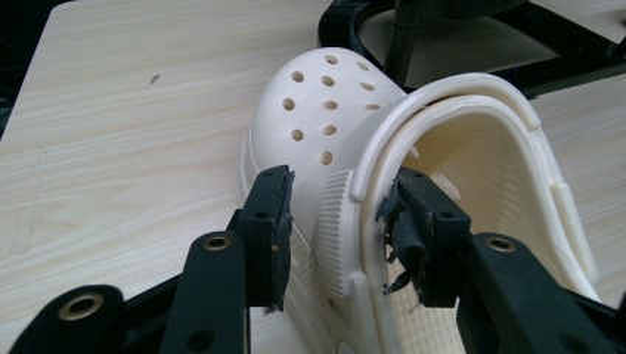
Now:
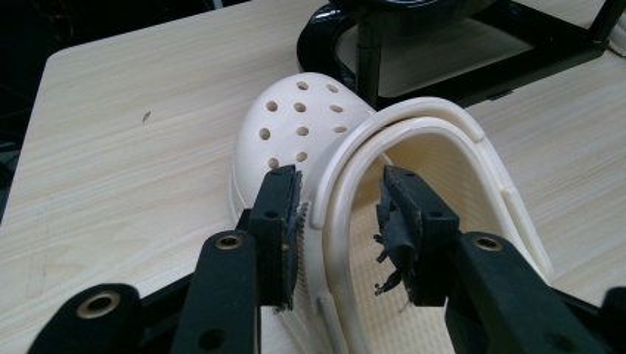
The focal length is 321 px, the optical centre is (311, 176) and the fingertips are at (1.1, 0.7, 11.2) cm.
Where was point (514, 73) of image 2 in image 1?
[540, 78]
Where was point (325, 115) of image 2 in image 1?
[355, 92]
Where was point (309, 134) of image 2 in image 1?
[338, 109]
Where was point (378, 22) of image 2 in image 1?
[421, 1]
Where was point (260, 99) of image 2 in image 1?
[285, 68]
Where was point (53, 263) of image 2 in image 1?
[43, 219]
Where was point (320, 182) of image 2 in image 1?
[364, 151]
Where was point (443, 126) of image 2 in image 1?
[499, 107]
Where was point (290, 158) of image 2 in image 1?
[316, 131]
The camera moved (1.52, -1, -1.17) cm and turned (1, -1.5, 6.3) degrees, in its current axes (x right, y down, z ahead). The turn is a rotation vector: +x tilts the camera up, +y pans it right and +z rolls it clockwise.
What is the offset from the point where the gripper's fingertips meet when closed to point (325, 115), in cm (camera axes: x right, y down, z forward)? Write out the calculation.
Same point in image 1: (355, 92)
Lens distortion: small
Without the rotation = (355, 92) rotated by (-1, 1.5, -6.3) degrees = (354, 93)
Parallax in x = 354 - 325 = 29 px
Pixels from centre = 354 - 311 = 43 px
Depth = (focal length * move right - pixels from centre * move ahead) / parallax = (321 * 1.52 - 43 * (-1.17)) / 29 = (487.92 - (-50.31)) / 29 = 538.23 / 29 = 18.6 cm
Right of the camera = (x - centre x) * depth / focal length = (325 - 311) * 18.6 / 321 = 0.8 cm
Down from the camera = (y - centre y) * depth / focal length = (115 - 176) * 18.6 / 321 = -3.5 cm
From the fingertips = (right, down, depth) - fingertips = (0.8, -3.5, 18.6) - (1.1, 0.7, 11.2) = (-0.3, -4.2, 7.4) cm
Would the fingertips close on that exact spot? no
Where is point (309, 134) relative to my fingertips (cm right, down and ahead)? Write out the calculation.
Same point in image 1: (338, 109)
Lens distortion: small
Without the rotation = (338, 109) rotated by (-1, 1.5, -6.3) degrees = (339, 112)
Parallax in x = 339 - 309 = 30 px
Pixels from centre = 339 - 311 = 28 px
Depth = (focal length * move right - pixels from centre * move ahead) / parallax = (321 * 1.52 - 28 * (-1.17)) / 30 = (487.92 - (-32.76)) / 30 = 520.68 / 30 = 17.4 cm
Right of the camera = (x - centre x) * depth / focal length = (309 - 311) * 17.4 / 321 = -0.1 cm
Down from the camera = (y - centre y) * depth / focal length = (134 - 176) * 17.4 / 321 = -2.3 cm
From the fingertips = (right, down, depth) - fingertips = (-0.1, -2.3, 17.4) - (1.1, 0.7, 11.2) = (-1.2, -3.0, 6.2) cm
Would the fingertips close on that exact spot? no
